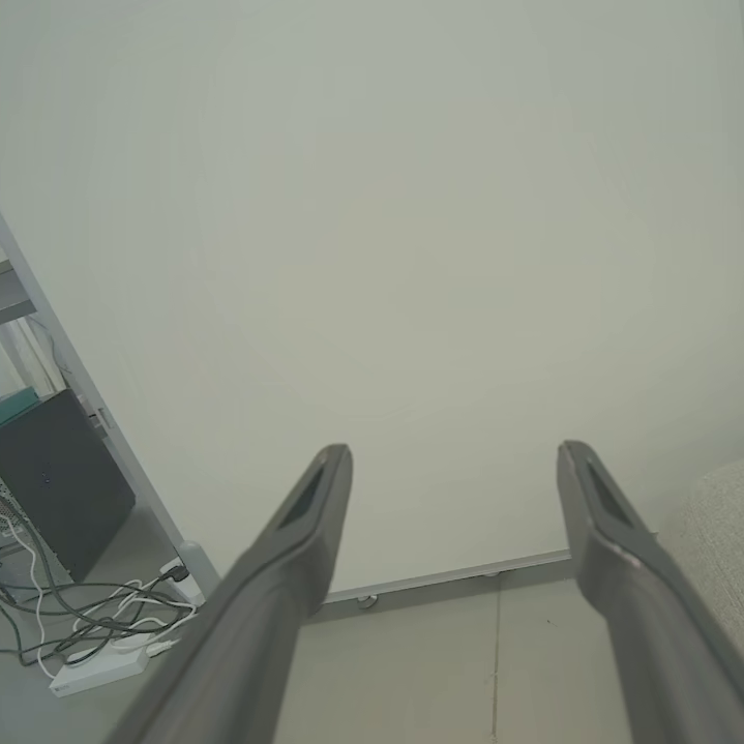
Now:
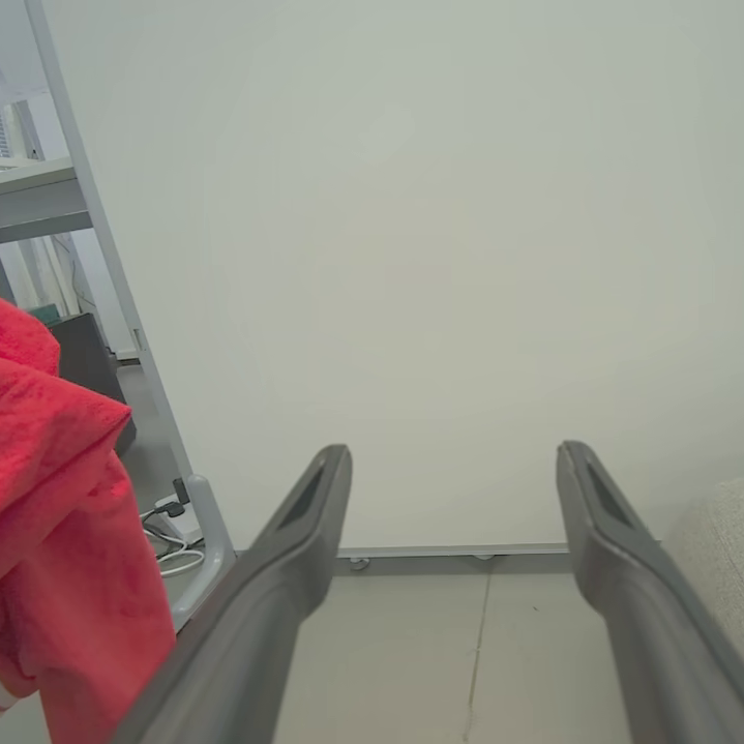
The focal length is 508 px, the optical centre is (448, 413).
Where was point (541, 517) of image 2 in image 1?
[544, 525]
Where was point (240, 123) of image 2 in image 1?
[162, 188]
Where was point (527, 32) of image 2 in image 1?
[431, 48]
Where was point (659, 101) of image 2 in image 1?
[578, 94]
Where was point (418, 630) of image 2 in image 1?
[434, 663]
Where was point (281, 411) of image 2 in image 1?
[259, 465]
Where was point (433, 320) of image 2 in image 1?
[392, 350]
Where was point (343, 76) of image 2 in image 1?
[255, 123]
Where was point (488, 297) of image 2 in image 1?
[443, 318]
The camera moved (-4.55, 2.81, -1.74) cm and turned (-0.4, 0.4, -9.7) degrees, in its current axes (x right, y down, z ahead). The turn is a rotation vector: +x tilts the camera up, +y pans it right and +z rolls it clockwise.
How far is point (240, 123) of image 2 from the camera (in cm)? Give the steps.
Same point in image 1: (162, 188)
Lens distortion: small
Corrected for the turn = (162, 188) rotated by (0.4, -0.4, 9.7) degrees = (199, 137)
Disparity in x = 199 − 240 = -41 px
Pixels from centre = 199 − 448 = -249 px
Depth = (focal length × move right − pixels from centre × move ahead) ÷ disparity = (508 × (-4.55) − (-249) × (-1.74)) ÷ (-41) = (-2311.4 − 433.26) ÷ (-41) = -2744.66 ÷ (-41) = 66.9 cm
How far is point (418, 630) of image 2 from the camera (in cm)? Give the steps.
Same point in image 1: (434, 663)
Lens distortion: small
Corrected for the turn = (434, 663) rotated by (0.4, -0.4, 9.7) degrees = (389, 653)
Disparity in x = 389 − 418 = -29 px
Pixels from centre = 389 − 448 = -59 px
Depth = (focal length × move right − pixels from centre × move ahead) ÷ disparity = (508 × (-4.55) − (-59) × (-1.74)) ÷ (-29) = (-2311.4 − 102.66) ÷ (-29) = -2414.06 ÷ (-29) = 83.2 cm
